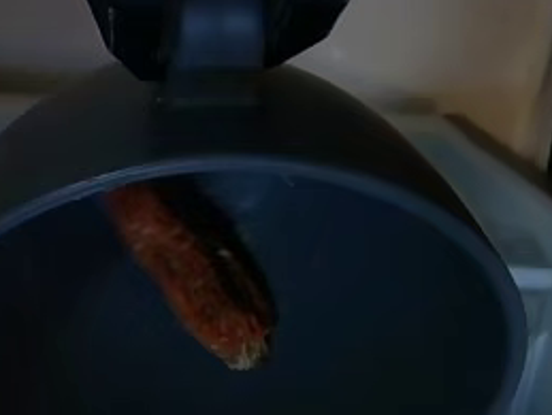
### If you measured from the camera, would the spot at (525, 90) or the spot at (69, 320) be closer?
spot at (69, 320)

### Work out whether the spot at (128, 162) or the spot at (516, 179) is the more distant one.
spot at (516, 179)

### Give me the depth of the spot at (333, 358). Measure in cm.
16.6

